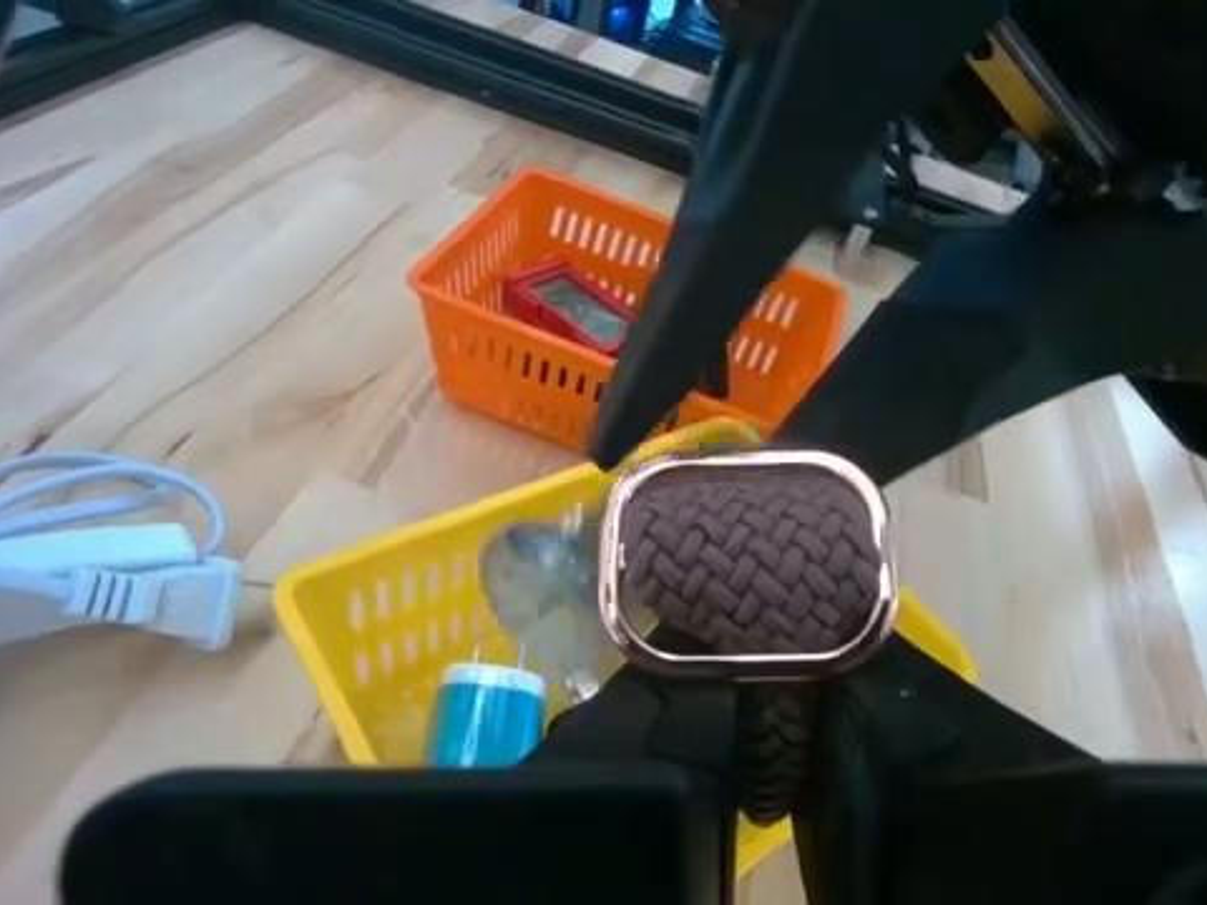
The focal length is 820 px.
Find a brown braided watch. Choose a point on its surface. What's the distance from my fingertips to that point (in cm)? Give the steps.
Where the fingertips would meet: pixel (760, 603), depth ≈ 11.0 cm
Brown braided watch: pixel (743, 531), depth ≈ 8.2 cm
Forward = object depth − fingertip depth = 8.2 − 11.0 = -2.8 cm
Right of the fingertips ≈ -0.4 cm
Down from the fingertips ≈ -1.2 cm
Straight-line distance = √(forward² + right² + down²) = √((-2.8)² + (-0.4)² + (-1.2)²) = 3.1 cm
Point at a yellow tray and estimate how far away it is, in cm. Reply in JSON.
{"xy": [385, 617], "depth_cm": 21.8}
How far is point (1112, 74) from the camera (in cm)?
10.7
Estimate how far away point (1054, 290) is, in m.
0.10
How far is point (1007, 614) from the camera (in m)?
0.33
